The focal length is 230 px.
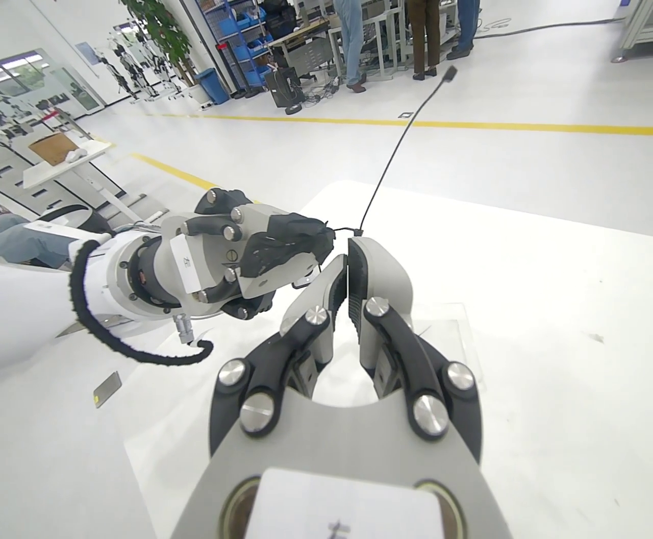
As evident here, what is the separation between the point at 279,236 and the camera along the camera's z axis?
0.12 metres

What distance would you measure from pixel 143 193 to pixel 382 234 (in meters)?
3.36

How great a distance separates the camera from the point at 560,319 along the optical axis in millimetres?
272

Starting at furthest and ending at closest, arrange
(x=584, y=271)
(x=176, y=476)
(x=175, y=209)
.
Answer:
(x=175, y=209), (x=584, y=271), (x=176, y=476)

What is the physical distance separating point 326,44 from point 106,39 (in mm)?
4366

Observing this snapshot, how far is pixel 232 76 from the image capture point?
14.124 feet

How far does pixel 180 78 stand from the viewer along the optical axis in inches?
177.61

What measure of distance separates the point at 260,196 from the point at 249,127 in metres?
1.98

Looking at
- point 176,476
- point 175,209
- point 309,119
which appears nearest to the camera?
point 176,476

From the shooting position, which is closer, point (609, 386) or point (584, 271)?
point (609, 386)

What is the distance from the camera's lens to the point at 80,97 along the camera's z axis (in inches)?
177.70

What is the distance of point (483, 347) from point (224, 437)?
0.985 ft

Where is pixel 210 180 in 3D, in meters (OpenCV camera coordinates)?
(-1.485, -0.785, 2.486)

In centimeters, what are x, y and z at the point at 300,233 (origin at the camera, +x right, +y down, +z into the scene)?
(-2.4, -1.0, 12.0)

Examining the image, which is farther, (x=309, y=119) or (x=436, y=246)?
(x=309, y=119)

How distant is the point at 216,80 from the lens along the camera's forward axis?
427.5 centimetres

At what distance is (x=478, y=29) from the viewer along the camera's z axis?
3349 millimetres

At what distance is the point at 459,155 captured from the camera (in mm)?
1684

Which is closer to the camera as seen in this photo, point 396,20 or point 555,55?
point 555,55

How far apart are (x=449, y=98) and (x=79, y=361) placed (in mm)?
3566

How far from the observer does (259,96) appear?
4310 mm

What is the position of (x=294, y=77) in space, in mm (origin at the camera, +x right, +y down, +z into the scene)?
(-749, -2531, 3297)

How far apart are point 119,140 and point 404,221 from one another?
606.5 centimetres
